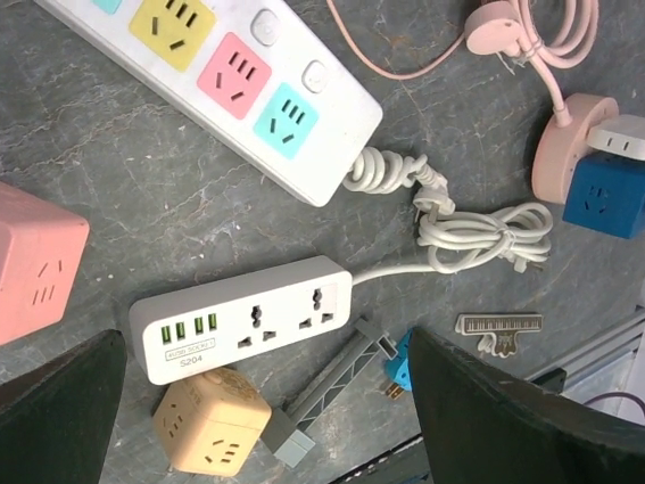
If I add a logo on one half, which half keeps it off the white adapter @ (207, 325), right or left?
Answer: Right
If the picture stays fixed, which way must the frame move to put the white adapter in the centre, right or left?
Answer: Left
